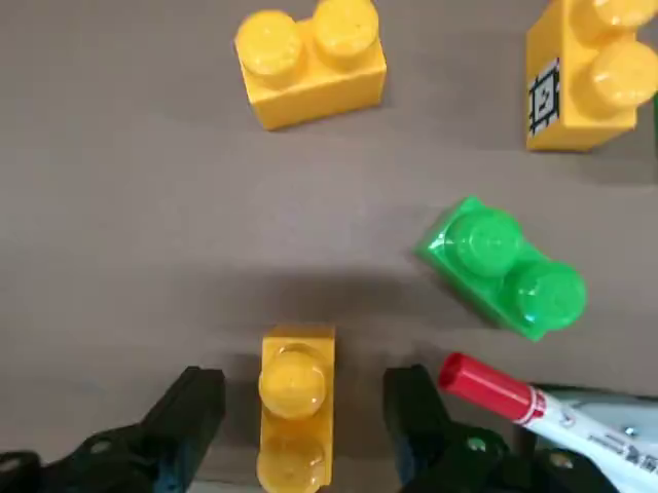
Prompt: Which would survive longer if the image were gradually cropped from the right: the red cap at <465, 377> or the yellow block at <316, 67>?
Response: The yellow block

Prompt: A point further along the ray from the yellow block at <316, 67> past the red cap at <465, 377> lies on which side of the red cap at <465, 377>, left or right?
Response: Right

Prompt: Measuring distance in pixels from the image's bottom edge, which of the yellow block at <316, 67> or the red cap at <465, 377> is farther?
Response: The yellow block

